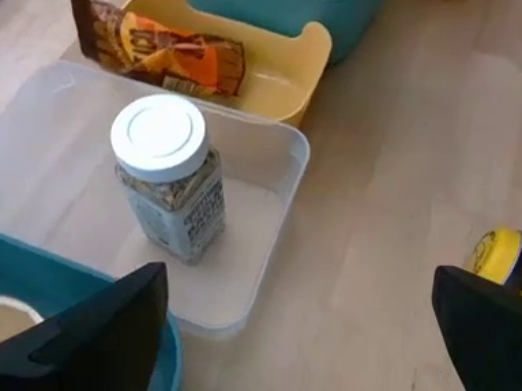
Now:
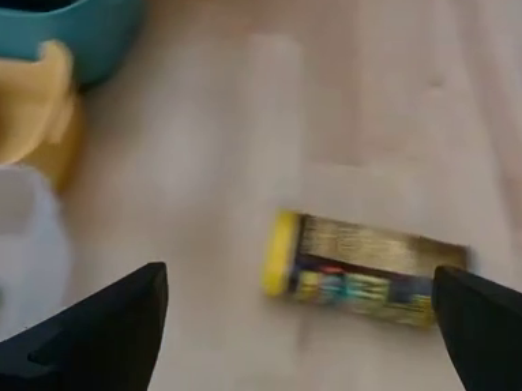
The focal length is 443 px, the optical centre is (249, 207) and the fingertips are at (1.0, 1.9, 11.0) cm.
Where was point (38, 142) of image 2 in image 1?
[302, 107]
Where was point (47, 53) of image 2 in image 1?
[304, 32]
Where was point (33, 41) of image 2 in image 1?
[299, 20]
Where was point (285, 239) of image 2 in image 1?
[507, 253]
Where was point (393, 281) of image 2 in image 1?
out of view
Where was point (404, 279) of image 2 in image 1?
out of view
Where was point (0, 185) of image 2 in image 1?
[268, 139]
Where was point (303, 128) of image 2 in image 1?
[517, 153]
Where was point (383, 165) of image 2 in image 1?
out of view
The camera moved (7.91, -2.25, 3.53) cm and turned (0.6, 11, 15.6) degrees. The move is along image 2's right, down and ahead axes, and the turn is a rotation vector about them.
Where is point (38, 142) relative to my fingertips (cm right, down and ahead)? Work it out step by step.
Match in image 1: (302, 107)
Lens distortion: small
Corrected for the turn = (302, 107) rotated by (-0.6, -11, -15.6) degrees = (189, 113)
Shift in x = 189 - 38 = 151 px
Pixels from centre = 189 - 249 = -60 px
Depth = (focal length · move right - pixels from centre · move ahead) / shift = (443 · 7.91 - (-60) · 3.53) / 151 = (3504.13 - (-211.8)) / 151 = 3715.93 / 151 = 24.6 cm
Right of the camera = (x - centre x) · depth / focal length = (38 - 249) · 24.6 / 443 = -11.7 cm
Down from the camera = (y - centre y) · depth / focal length = (142 - 207) · 24.6 / 443 = -3.6 cm
Offset = (right, down, depth) - fingertips = (-11.7, -3.6, 24.6) - (1.0, 1.9, 11.0) = (-12.7, -5.5, 13.6) cm
Between the fingers? no
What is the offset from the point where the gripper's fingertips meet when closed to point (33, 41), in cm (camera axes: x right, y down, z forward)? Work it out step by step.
Match in image 1: (299, 20)
Lens distortion: small
Corrected for the turn = (299, 20) rotated by (-0.6, -11, -15.6) degrees = (163, 29)
Shift in x = 163 - 33 = 130 px
Pixels from centre = 163 - 249 = -86 px
Depth = (focal length · move right - pixels from centre · move ahead) / shift = (443 · 7.91 - (-86) · 3.53) / 130 = (3504.13 - (-303.58)) / 130 = 3807.71 / 130 = 29.3 cm
Right of the camera ≈ -14.4 cm
Down from the camera ≈ -11.1 cm
Offset = (right, down, depth) - fingertips = (-14.4, -11.1, 29.3) - (1.0, 1.9, 11.0) = (-15.4, -13.0, 18.3) cm
Between the fingers? no
